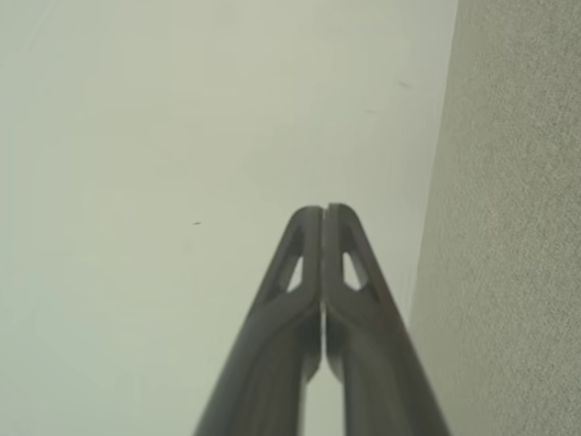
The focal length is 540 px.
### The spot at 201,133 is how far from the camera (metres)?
approximately 0.589 metres

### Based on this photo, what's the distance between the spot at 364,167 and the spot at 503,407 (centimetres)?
approximately 36.7 centimetres

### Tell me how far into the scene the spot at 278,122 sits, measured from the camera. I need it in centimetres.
approximately 59.2 centimetres

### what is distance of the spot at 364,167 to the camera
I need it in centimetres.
approximately 61.7 centimetres

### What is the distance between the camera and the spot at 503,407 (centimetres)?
approximately 29.0 centimetres

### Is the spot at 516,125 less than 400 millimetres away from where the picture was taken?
yes

